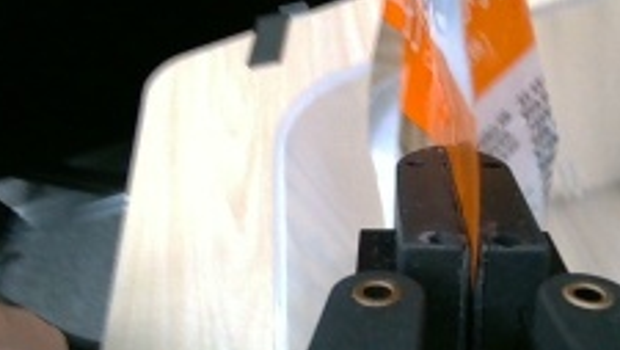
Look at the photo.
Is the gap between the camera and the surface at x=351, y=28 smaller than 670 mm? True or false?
True.

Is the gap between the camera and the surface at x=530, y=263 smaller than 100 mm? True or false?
True.

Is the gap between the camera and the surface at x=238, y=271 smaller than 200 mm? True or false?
False.

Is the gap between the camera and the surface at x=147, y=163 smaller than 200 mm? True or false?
False.

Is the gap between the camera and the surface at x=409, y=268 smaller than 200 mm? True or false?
True.

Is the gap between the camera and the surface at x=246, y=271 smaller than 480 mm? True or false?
True.

